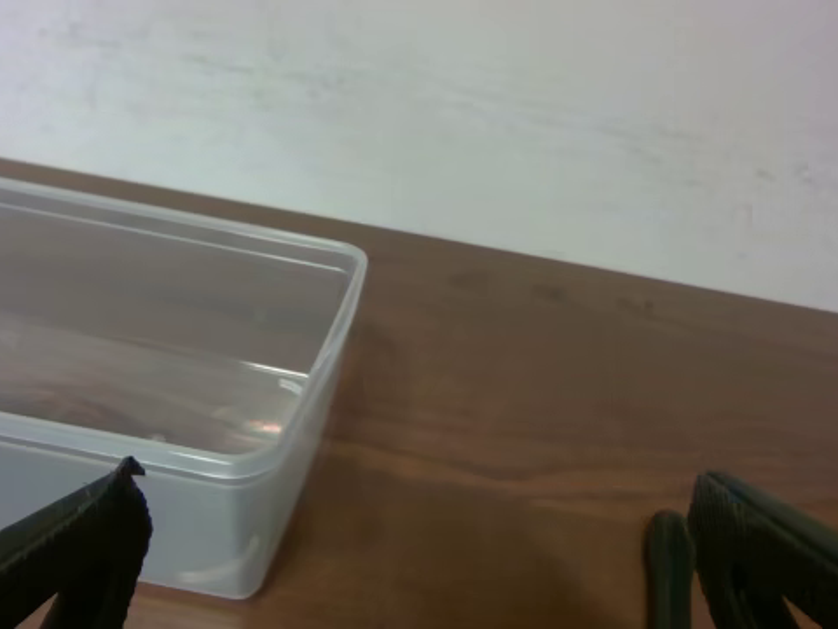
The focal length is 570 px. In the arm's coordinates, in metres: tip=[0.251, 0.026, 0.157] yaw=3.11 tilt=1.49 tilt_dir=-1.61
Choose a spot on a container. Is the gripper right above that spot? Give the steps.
Container: pixel (93, 329)
Where the gripper would land: below the picture
Error right in the picture ~ -0.205 m
Error up in the picture ~ 0.263 m
Picture right, in the arm's axes = (cos(yaw), sin(yaw)) = (cos(3.11), sin(3.11)) = (-1.000, 0.032)
Picture up, in the arm's axes = (-sin(yaw), cos(yaw)) = (-0.032, -1.000)
Move = error right * picture right + error up * picture up = -0.205 * (-1.000, 0.032) + 0.263 * (-0.032, -1.000) = (0.197, -0.270) m
Target = tip + move = (0.251, 0.026) + (0.197, -0.270) = (0.448, -0.244) m
Length of the move = sqrt(0.197**2 + (-0.270)**2) = 0.334 m
Lined up (within 0.02 m)? 0.334 >= 0.02, so no
